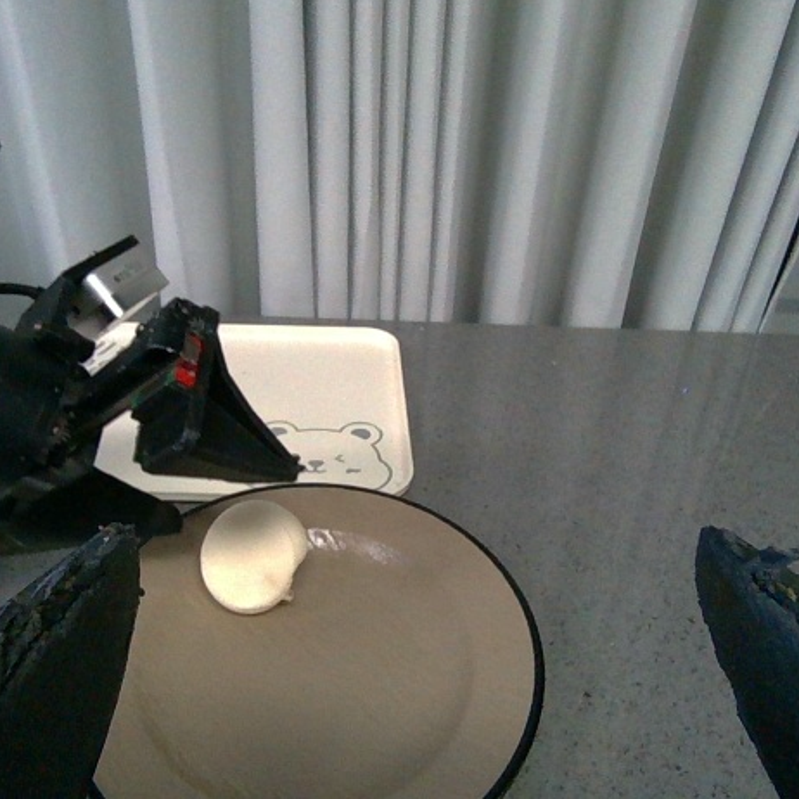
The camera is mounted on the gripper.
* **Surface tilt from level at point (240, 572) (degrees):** 50 degrees
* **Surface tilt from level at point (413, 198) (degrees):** 84 degrees
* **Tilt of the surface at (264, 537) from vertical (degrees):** 66 degrees
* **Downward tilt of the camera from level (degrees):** 30 degrees
